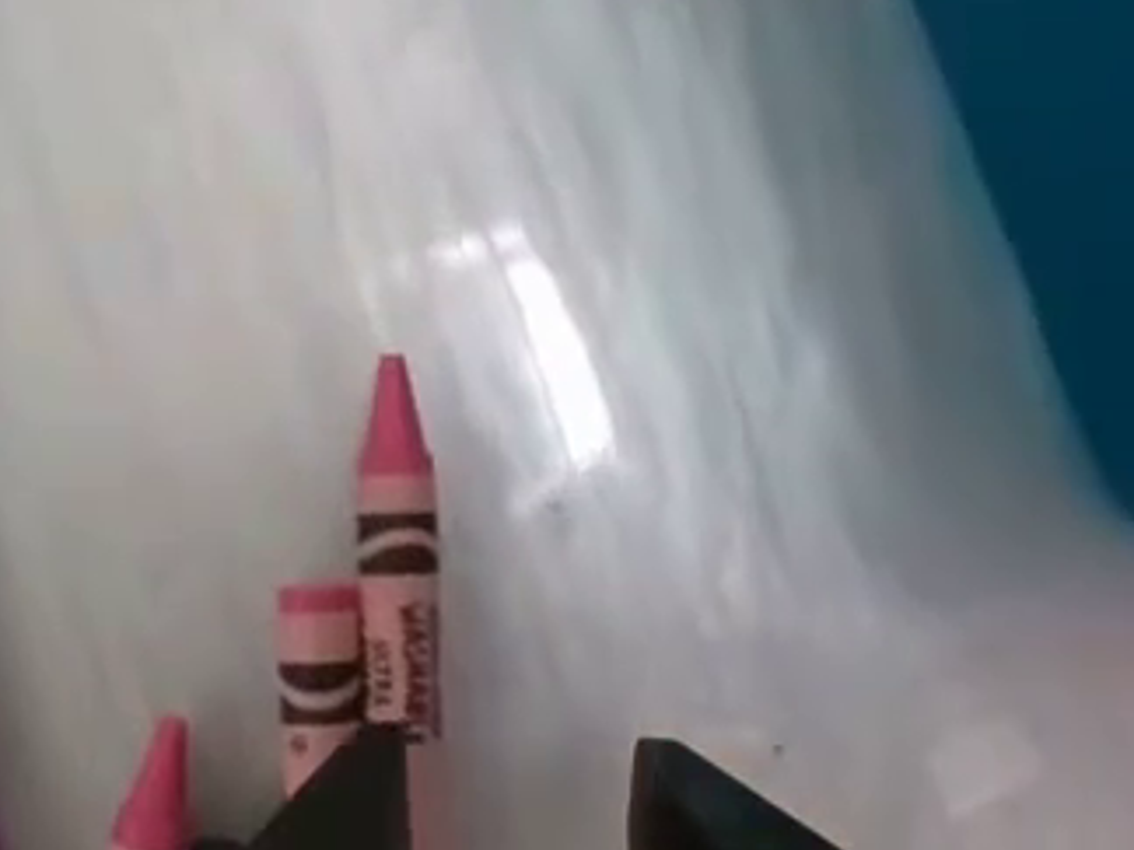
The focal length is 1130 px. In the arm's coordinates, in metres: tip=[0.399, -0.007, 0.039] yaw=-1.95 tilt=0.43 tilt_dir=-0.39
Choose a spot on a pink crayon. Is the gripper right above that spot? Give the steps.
Pink crayon: pixel (400, 676)
Where the gripper would land: (517, 778)
Gap right in the image ≈ -0.012 m
Gap up in the image ≈ 0.010 m
Image right, in the arm's axes = (cos(yaw), sin(yaw)) = (cos(-1.95), sin(-1.95)) = (-0.370, -0.929)
Image up, in the arm's axes = (-sin(yaw), cos(yaw)) = (0.929, -0.370)
Move = gap right × image right + gap up × image up = -0.012 × (-0.370, -0.929) + 0.010 × (0.929, -0.370) = (0.014, 0.007) m
New position = tip + move = (0.399, -0.007) + (0.014, 0.007) = (0.413, 0.000) m
Length of the move = √(0.014² + 0.007²) = 0.016 m
Lined up (within 0.02 m)? 0.016 < 0.02, so yes
